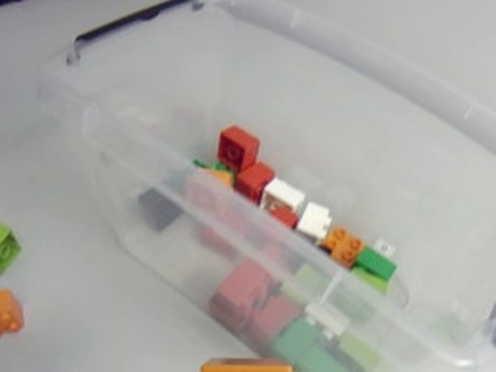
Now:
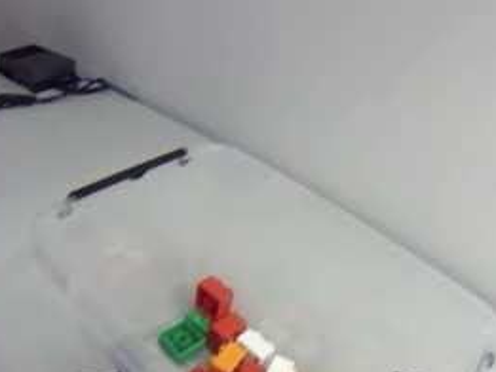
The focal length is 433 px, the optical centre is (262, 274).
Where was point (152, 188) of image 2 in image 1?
[166, 32]
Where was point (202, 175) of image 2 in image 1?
[218, 19]
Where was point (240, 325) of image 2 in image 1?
[267, 175]
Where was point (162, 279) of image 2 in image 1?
[180, 133]
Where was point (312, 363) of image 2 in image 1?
[347, 212]
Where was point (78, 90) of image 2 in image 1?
out of view
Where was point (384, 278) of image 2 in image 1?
[423, 110]
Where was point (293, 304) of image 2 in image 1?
[324, 147]
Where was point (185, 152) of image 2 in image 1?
out of view
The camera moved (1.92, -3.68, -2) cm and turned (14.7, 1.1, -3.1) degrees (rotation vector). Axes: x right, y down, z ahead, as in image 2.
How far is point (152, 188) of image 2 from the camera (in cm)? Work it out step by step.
In image 1: (166, 32)
Lens distortion: too large to triangulate
Depth ≈ 32.2 cm
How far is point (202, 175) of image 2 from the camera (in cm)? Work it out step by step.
In image 1: (218, 19)
Lens distortion: too large to triangulate
Depth ≈ 35.8 cm
